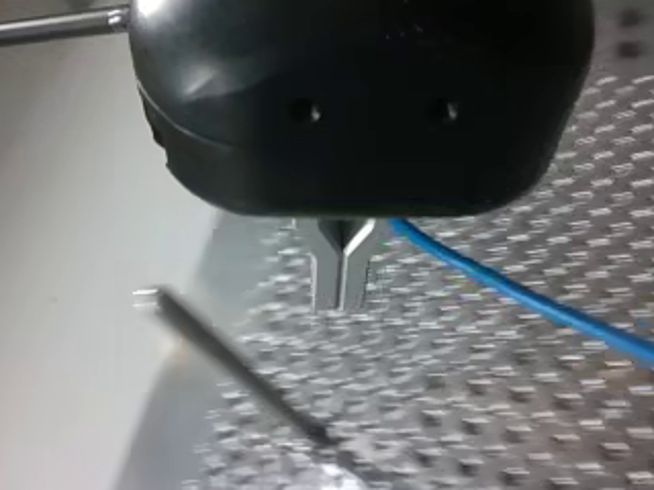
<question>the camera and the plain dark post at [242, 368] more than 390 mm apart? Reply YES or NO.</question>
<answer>NO</answer>
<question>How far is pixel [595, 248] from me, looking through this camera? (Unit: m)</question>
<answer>about 0.338 m</answer>
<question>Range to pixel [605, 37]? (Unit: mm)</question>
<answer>about 417 mm</answer>
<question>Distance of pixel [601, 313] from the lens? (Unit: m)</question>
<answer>about 0.317 m</answer>
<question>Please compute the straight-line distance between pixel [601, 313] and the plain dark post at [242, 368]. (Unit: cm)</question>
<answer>about 18.4 cm</answer>
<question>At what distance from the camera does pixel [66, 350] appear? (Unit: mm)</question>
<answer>about 423 mm</answer>
